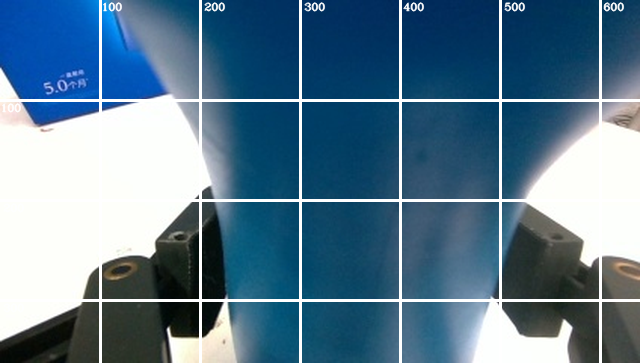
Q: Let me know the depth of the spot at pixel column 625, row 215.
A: Roughly 20.1 centimetres.
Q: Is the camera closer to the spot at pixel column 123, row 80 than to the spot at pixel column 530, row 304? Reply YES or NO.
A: NO
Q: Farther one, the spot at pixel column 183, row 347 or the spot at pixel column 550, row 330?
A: That would be the spot at pixel column 183, row 347.
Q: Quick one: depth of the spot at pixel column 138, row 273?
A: I'd estimate 6.4 centimetres.
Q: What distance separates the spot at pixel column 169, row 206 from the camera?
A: Its depth is about 20.8 centimetres.
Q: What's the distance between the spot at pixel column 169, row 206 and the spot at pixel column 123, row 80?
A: The distance is about 18.0 centimetres.
